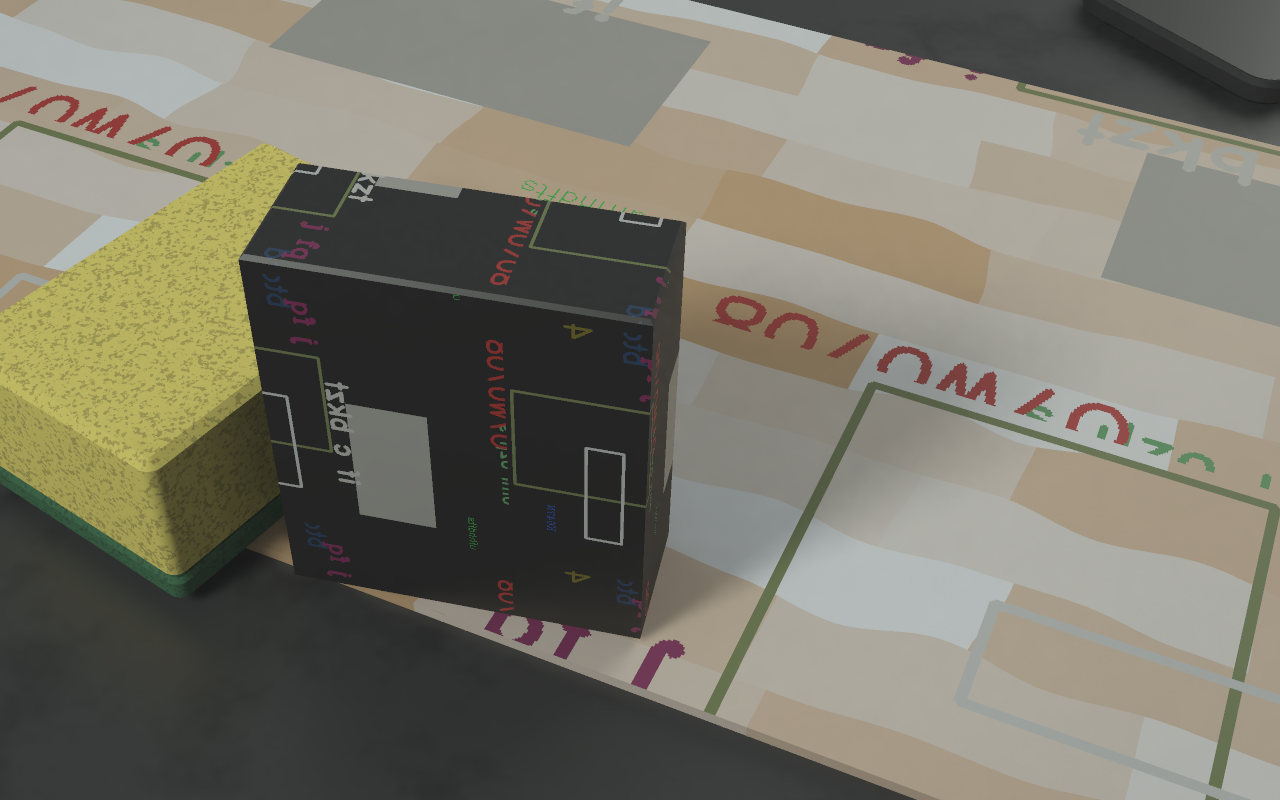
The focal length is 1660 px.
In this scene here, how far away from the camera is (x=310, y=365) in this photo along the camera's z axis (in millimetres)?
302

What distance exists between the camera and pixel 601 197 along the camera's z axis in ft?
1.455

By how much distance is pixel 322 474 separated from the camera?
322 millimetres

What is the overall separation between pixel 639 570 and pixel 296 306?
3.27 inches

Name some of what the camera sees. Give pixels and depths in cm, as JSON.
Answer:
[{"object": "box", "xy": [470, 392], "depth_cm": 29.8}]

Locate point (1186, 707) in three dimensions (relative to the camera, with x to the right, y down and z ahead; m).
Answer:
(0.108, 0.061, 0.328)

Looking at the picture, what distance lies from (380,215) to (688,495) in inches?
4.13

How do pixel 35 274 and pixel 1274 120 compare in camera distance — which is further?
pixel 1274 120

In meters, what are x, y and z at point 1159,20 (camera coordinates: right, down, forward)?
(0.159, -0.116, 0.507)

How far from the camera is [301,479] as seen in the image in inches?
12.76

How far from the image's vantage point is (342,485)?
32.3 cm

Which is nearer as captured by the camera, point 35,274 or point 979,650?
point 979,650

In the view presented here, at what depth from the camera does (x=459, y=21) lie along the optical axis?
19.92 inches

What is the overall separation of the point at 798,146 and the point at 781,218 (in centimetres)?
3.4

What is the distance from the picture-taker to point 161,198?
1.438 ft

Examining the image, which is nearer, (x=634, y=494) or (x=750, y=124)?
(x=634, y=494)

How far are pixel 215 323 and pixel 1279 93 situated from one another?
31.8 centimetres

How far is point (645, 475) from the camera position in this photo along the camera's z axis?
11.91 inches
